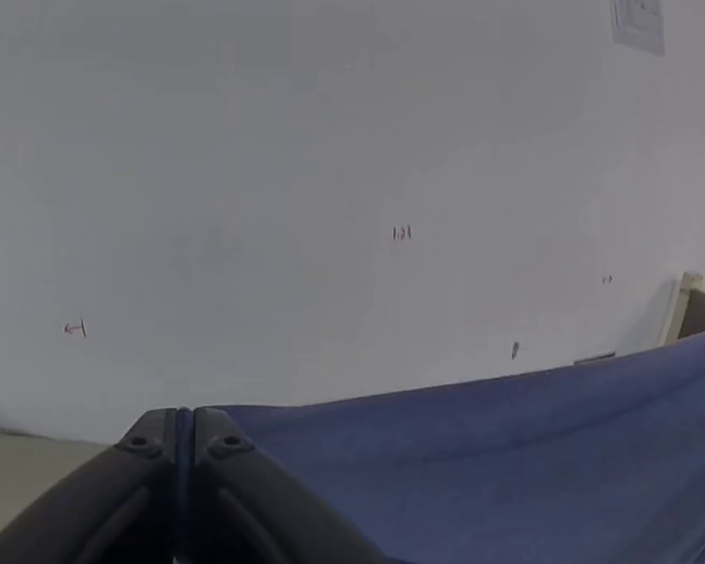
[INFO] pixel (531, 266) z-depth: 101.6 cm.
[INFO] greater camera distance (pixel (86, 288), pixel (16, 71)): Pixel (86, 288).
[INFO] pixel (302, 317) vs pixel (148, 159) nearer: Pixel (148, 159).
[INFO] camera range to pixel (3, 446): 74.8 cm.
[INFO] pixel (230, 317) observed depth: 86.4 cm.
